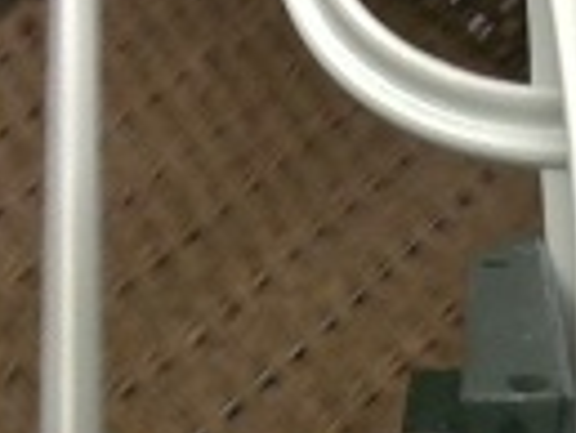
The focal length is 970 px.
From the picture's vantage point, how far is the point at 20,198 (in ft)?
1.05

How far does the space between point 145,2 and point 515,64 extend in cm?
13.0

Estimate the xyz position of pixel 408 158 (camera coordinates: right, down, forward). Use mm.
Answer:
(38, -18, 302)

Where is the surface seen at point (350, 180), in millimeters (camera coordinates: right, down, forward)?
(20, -11, 302)

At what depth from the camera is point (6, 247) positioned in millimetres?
311

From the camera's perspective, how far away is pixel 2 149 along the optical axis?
33.1 centimetres

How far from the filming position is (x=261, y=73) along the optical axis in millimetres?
329

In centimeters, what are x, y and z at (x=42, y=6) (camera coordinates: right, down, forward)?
(-8.0, -7.1, 35.9)

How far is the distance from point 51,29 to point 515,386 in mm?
308

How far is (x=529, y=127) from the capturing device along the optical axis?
9.5cm

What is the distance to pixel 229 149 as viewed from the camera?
1.035 ft

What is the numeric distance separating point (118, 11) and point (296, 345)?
0.465ft

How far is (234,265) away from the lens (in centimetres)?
29.4

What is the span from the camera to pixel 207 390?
27.6cm

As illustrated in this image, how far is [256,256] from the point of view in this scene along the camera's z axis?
0.967ft

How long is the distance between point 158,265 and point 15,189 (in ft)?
0.18
